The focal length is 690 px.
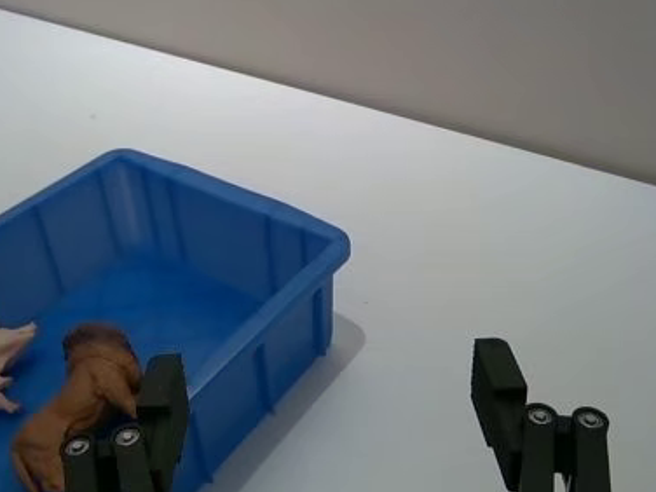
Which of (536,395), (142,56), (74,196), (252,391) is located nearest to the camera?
(252,391)

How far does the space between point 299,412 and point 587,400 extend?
14.7cm

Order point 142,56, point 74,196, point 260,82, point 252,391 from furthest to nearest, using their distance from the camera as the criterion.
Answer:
point 142,56, point 260,82, point 74,196, point 252,391

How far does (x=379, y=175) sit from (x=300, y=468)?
255 millimetres

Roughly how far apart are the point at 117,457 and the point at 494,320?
0.30 metres

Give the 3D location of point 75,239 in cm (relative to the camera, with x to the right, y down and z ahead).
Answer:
(-15.3, -0.4, 41.3)

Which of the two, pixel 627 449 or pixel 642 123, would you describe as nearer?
pixel 627 449

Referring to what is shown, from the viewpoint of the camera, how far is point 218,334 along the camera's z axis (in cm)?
39.9

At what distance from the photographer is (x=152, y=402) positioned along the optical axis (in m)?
0.16

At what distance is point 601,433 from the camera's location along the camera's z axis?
149 millimetres

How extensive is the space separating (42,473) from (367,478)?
14.6cm

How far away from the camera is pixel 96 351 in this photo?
0.35 m

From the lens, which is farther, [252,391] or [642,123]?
[642,123]

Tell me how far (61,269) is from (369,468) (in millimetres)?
215

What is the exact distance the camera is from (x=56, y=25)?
2.551ft

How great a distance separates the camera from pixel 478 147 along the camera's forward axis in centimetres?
55.0

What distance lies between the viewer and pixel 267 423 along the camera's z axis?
0.35 m

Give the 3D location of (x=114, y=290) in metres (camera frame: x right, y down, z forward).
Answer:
(-0.132, 0.027, 0.424)

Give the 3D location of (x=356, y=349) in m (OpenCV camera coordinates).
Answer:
(0.016, 0.057, 0.390)

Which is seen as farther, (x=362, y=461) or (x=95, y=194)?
(x=95, y=194)

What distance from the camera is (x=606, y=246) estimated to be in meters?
0.45

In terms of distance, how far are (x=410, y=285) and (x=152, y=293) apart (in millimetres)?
159

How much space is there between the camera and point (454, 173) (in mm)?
524
